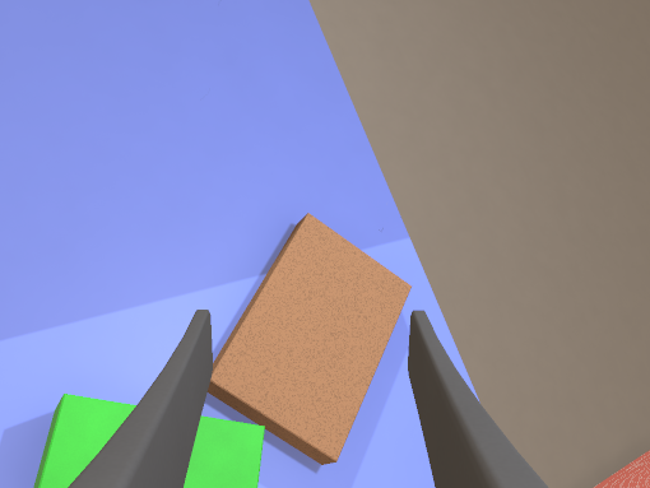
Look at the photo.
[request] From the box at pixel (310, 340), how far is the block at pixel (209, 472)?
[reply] 5.2 inches
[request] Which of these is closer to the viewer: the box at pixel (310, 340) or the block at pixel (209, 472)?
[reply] The block
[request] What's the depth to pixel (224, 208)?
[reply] 20.8 inches
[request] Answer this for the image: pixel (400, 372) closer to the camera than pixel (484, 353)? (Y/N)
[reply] Y
